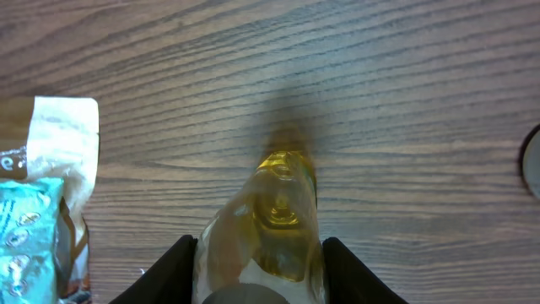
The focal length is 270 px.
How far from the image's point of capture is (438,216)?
0.645ft

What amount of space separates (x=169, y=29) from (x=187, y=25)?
15 mm

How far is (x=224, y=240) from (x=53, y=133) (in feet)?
0.652

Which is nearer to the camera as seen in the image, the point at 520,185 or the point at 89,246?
the point at 520,185

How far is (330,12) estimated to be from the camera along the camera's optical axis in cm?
18.6

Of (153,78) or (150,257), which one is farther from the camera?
(150,257)

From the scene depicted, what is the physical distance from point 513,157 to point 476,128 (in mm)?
32

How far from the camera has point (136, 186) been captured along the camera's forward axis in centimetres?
22.3

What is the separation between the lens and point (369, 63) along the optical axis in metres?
0.188

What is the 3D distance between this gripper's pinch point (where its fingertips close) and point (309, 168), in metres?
0.113

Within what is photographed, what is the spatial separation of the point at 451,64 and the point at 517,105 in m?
0.051

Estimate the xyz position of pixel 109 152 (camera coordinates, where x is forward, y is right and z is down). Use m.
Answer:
(0.221, -0.129, 0.001)

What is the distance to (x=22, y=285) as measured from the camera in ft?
0.637

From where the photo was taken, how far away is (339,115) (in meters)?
0.195

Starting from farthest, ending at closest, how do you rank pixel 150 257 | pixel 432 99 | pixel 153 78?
pixel 150 257 → pixel 153 78 → pixel 432 99

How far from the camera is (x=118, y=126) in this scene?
217 mm

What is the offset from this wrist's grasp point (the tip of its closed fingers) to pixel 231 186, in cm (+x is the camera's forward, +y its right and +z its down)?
(11.8, -2.8, -0.8)

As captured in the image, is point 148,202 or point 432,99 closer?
point 432,99

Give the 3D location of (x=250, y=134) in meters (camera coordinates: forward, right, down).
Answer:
(0.205, -0.013, -0.012)

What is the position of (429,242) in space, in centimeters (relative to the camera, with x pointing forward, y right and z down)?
(20.0, 11.9, 6.8)

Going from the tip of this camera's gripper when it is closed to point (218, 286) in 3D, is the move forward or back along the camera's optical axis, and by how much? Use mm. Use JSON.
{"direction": "back", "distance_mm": 27}

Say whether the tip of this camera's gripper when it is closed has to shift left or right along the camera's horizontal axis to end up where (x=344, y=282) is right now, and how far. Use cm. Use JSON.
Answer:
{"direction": "right", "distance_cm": 1.8}

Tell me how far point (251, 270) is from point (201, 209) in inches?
6.26

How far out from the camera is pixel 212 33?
0.649 feet

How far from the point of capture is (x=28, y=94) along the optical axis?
0.222m

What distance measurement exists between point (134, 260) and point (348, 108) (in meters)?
0.215

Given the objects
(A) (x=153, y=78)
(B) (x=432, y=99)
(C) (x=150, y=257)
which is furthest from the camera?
(C) (x=150, y=257)
